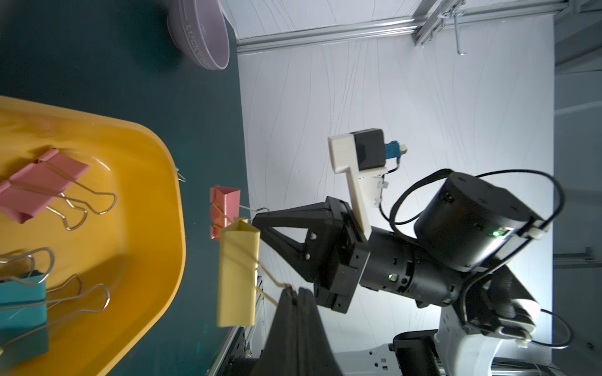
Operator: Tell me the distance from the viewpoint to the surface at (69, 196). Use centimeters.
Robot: 17.8 centimetres
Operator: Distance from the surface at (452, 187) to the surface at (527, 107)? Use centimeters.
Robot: 71.1 centimetres
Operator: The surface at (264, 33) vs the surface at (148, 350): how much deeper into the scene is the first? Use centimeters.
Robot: 39.1 centimetres
